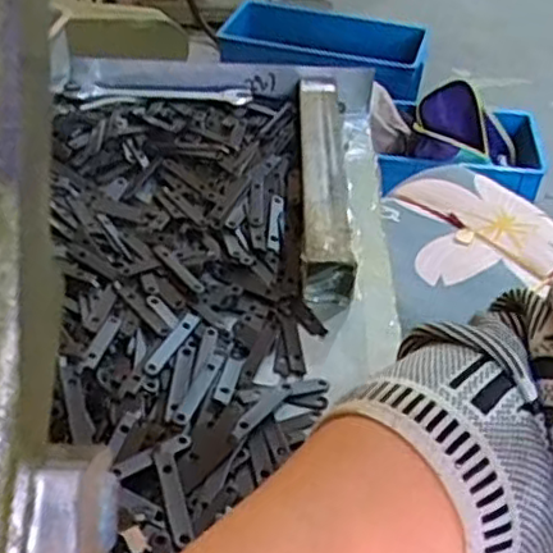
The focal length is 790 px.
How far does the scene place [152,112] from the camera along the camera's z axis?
0.605m

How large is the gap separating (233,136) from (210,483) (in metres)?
0.307

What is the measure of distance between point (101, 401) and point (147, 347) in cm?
4.8

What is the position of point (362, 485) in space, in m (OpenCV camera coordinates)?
(0.029, 0.069, 0.258)

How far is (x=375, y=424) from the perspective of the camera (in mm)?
280

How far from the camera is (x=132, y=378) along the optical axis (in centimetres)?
39.7

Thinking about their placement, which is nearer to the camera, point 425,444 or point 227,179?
point 425,444

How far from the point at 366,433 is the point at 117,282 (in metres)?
0.225

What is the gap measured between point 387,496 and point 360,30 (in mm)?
2177

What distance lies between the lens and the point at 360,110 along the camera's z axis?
0.651 meters

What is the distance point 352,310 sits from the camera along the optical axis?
46.1 cm

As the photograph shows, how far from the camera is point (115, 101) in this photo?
2.023ft

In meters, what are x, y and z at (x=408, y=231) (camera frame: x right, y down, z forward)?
(0.163, -0.056, 0.967)

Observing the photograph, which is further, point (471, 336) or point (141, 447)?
point (141, 447)

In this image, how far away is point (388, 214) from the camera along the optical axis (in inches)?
38.97

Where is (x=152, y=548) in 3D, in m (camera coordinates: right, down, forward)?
(-0.050, 0.111, 0.318)

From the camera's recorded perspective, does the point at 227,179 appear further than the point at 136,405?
Yes

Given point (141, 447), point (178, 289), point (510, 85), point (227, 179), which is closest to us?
point (141, 447)

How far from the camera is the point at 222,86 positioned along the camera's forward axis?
2.067ft

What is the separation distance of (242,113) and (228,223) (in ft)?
0.466

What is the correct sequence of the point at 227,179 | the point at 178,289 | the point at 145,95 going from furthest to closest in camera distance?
the point at 145,95 → the point at 227,179 → the point at 178,289

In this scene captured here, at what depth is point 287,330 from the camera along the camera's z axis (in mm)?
442

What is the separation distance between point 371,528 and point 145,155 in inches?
15.18
